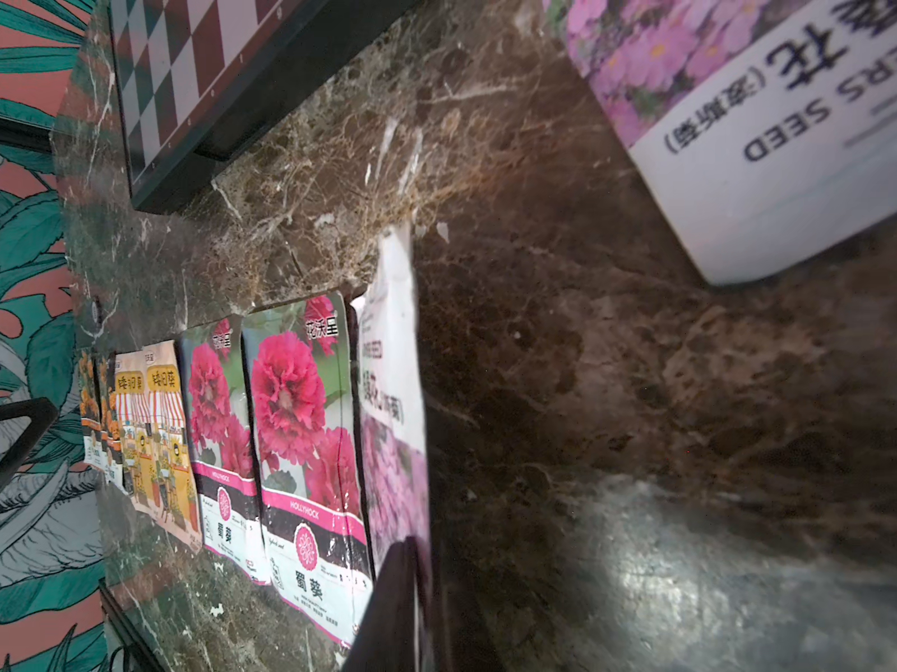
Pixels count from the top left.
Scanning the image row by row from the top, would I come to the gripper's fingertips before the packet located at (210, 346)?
no
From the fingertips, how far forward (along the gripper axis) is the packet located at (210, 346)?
approximately 18.4 cm
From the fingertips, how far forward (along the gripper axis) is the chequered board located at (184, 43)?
approximately 19.1 cm
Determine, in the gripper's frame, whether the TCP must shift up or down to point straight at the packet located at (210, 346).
down
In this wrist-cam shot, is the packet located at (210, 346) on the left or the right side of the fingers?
left
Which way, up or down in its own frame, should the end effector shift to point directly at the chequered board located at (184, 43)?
up
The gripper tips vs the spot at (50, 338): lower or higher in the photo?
lower
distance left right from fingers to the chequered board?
left: 13.0 cm
